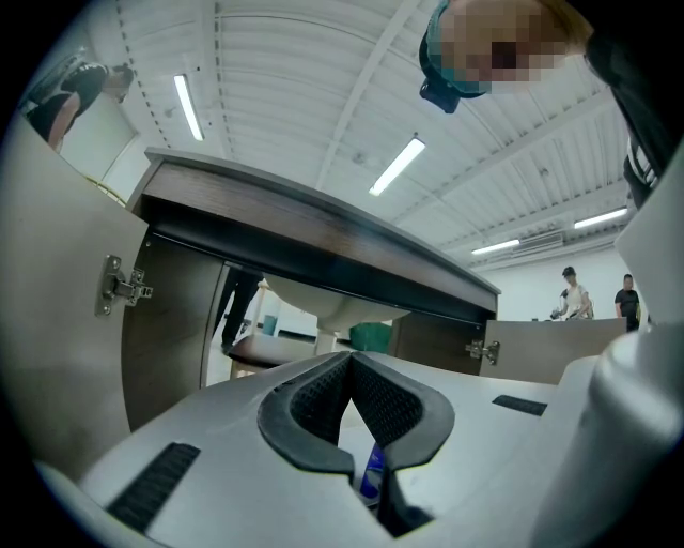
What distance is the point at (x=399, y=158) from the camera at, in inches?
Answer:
65.6 in
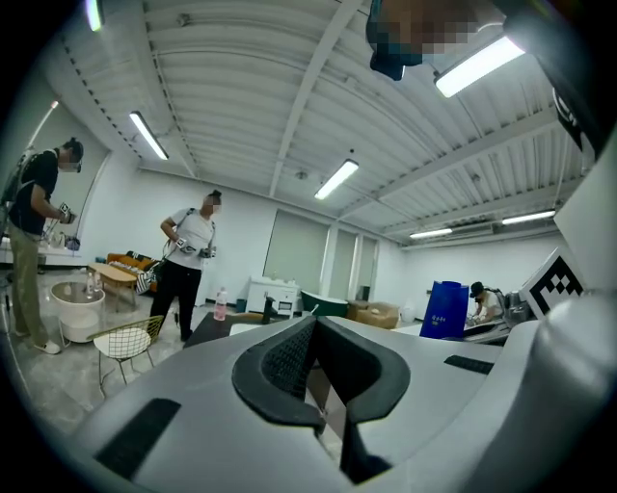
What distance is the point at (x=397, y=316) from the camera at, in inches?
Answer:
101.7 in
